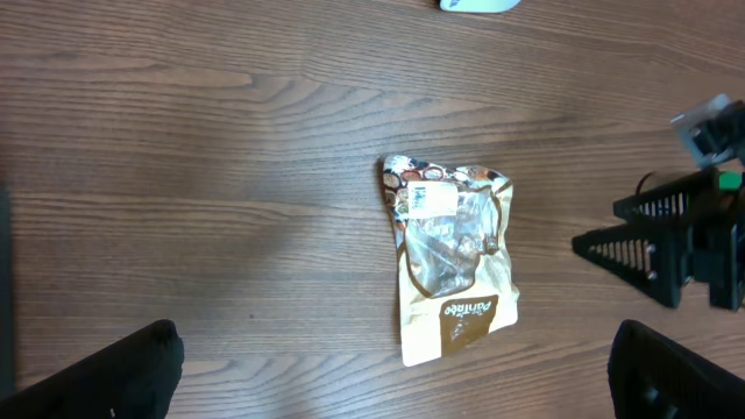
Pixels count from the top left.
What does the white barcode label at column 433, row 196 measure lengthwise? Report lengths in mm.
Answer:
55 mm
How much is the width of the white barcode label at column 433, row 196? Report lengths in mm.
Answer:
38 mm
I'd like the distance from the camera to the white barcode label at column 433, row 196. Report lengths in mm.
Answer:
408 mm
